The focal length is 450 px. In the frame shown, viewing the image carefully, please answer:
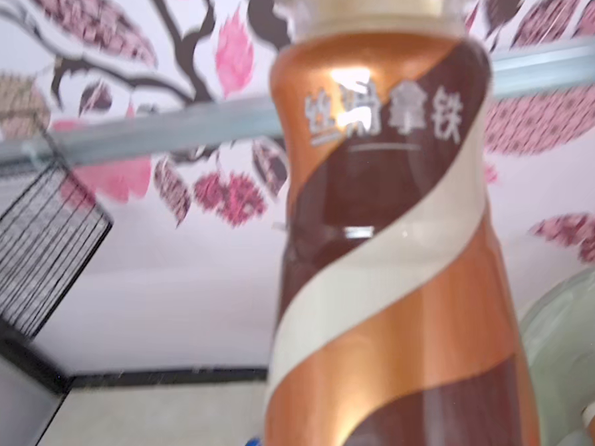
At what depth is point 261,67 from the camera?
447 mm

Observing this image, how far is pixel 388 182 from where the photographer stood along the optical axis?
0.066 meters

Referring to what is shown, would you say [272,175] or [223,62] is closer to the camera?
[223,62]

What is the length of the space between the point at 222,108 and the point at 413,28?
414 mm

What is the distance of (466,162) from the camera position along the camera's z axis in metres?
0.067

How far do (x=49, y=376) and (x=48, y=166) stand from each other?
19.80 inches

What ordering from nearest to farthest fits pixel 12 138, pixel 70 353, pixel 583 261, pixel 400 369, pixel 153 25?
pixel 400 369 → pixel 153 25 → pixel 583 261 → pixel 12 138 → pixel 70 353

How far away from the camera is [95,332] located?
828 mm

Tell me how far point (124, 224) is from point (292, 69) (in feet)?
2.004

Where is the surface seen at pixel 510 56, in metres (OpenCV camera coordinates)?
(0.182, -0.134, 0.354)

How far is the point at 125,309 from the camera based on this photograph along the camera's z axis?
2.528 feet

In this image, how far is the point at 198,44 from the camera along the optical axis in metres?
0.449

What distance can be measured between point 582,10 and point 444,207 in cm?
37.7

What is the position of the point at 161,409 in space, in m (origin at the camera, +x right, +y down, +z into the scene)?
(-0.205, 0.281, 0.779)

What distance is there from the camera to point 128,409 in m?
0.805

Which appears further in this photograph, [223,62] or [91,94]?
[91,94]

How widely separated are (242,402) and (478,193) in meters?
0.720

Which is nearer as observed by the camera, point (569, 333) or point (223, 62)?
point (569, 333)

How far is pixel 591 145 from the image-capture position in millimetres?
407

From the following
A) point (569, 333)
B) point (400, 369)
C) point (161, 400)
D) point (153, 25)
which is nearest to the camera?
point (400, 369)

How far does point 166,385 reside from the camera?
0.816m

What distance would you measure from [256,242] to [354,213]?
55.1cm

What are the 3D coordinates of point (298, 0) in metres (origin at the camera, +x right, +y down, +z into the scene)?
(0.001, -0.033, 0.074)
